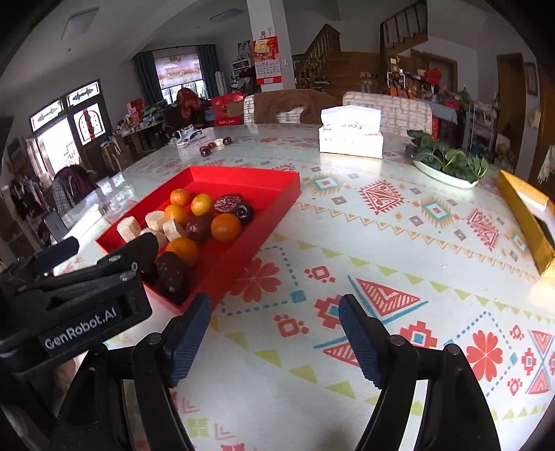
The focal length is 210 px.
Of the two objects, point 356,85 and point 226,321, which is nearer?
point 226,321

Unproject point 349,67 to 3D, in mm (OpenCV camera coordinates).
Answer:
(1376, -3140, 2746)

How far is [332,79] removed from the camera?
2898 mm

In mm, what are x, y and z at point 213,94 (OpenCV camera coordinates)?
(-1836, -4350, 5139)

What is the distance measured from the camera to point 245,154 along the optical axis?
0.49m

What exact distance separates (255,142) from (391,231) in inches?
18.44

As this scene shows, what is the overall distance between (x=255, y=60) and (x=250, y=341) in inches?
116.65

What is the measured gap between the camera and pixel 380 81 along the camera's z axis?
1.92m

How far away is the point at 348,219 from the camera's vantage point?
256 mm

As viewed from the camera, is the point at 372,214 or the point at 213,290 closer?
the point at 213,290

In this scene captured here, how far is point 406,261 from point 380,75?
9.925 feet

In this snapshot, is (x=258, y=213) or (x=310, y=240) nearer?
(x=310, y=240)

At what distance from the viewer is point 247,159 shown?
0.46m

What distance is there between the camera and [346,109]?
1.245ft

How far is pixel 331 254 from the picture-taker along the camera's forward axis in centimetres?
21.7

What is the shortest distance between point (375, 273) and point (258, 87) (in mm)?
2967

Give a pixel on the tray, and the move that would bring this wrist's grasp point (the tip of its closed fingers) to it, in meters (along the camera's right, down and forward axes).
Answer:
(242, 172), offset (-0.052, -0.146, 0.203)

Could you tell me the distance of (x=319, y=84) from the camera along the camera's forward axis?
295.6cm
